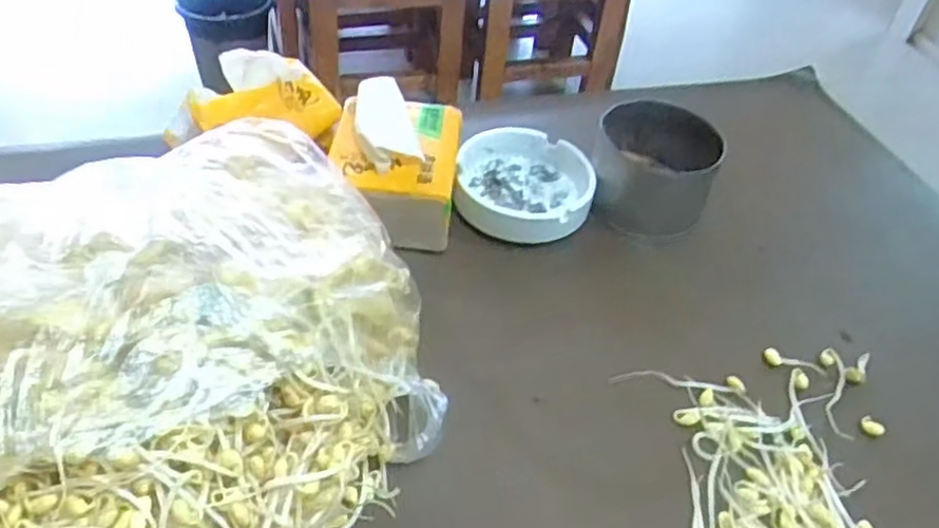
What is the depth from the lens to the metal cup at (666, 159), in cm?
53.6
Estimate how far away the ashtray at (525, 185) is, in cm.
52.4
